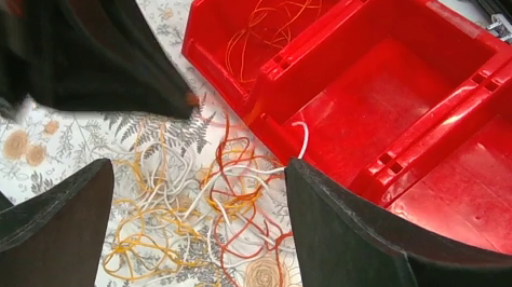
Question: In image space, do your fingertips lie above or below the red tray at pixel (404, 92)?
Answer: Below.

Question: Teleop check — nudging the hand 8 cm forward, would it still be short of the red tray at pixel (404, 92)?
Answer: Yes.

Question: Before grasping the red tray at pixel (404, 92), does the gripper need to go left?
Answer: No.

